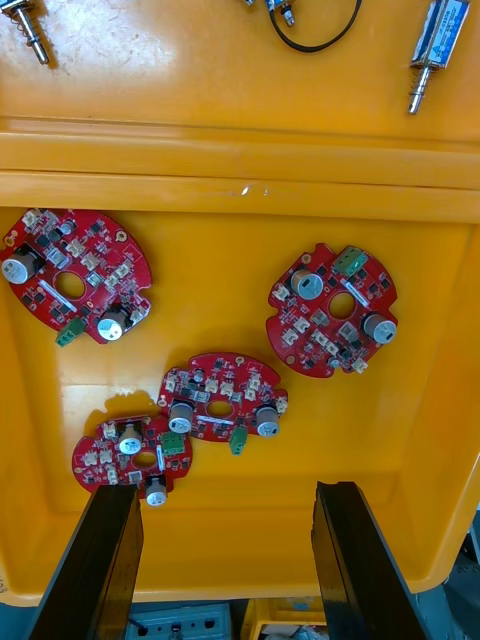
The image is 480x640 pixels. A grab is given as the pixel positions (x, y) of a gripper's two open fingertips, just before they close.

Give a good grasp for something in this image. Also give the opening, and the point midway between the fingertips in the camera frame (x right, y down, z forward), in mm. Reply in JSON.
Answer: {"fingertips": [[258, 335], [369, 251]], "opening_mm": 90, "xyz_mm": [53, -10, 258]}

